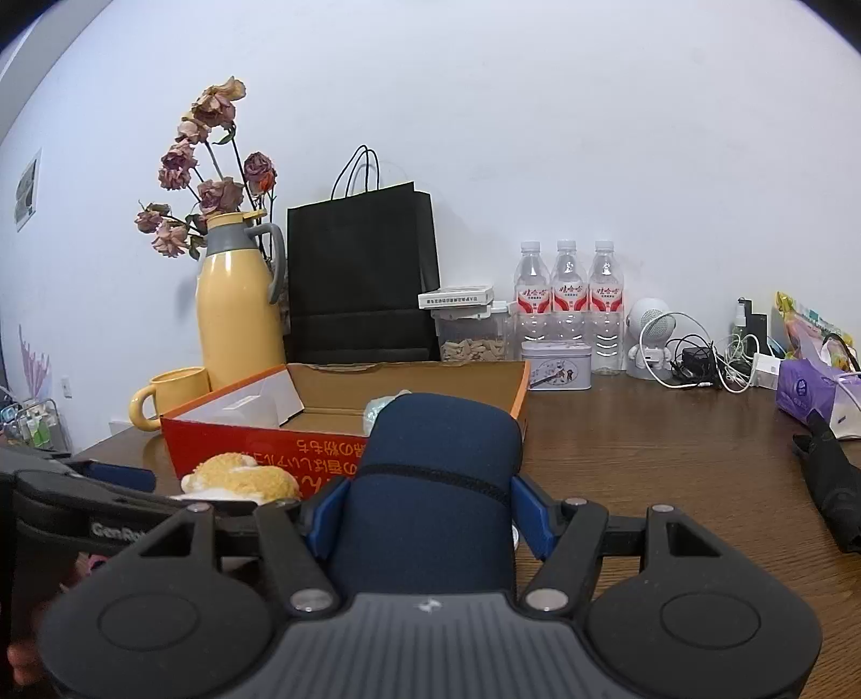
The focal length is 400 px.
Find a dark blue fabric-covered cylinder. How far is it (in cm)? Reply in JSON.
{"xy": [425, 522], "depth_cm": 11.3}
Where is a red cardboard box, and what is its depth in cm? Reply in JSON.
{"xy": [318, 404], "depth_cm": 53.5}
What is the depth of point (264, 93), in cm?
67.4
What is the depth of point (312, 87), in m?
0.651
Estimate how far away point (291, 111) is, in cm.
67.7
